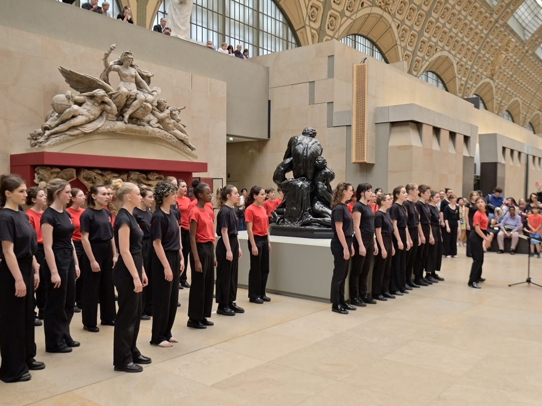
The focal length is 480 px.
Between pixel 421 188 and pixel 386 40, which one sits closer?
pixel 421 188

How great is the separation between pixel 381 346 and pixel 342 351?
18.2 inches

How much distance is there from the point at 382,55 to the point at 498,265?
2238cm

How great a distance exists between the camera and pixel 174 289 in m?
5.09

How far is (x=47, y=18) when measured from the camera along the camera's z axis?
1242 cm

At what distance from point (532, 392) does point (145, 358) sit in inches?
136

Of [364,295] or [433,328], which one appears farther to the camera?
[364,295]

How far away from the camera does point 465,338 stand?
547 cm

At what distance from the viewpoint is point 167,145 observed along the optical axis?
551 inches

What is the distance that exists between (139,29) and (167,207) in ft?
37.2

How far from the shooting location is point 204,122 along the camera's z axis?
16084 millimetres

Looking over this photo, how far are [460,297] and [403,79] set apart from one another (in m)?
14.1

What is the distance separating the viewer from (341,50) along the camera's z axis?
17575 mm

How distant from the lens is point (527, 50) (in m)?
42.0

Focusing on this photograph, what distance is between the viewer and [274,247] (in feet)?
25.9

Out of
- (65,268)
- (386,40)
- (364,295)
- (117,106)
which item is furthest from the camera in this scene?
(386,40)

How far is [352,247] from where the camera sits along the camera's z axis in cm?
684

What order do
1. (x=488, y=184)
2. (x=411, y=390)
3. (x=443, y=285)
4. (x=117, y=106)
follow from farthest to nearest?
(x=488, y=184) → (x=117, y=106) → (x=443, y=285) → (x=411, y=390)

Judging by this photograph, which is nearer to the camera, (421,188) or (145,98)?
(421,188)

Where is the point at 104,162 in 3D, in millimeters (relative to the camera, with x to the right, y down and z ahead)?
(-4180, -1015, 12113)

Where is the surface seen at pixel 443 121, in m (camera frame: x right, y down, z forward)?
(6.94, -3.28, 18.99)

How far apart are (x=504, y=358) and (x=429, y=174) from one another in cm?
1367

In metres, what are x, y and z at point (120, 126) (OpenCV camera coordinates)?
(-3.91, -2.00, 12.54)
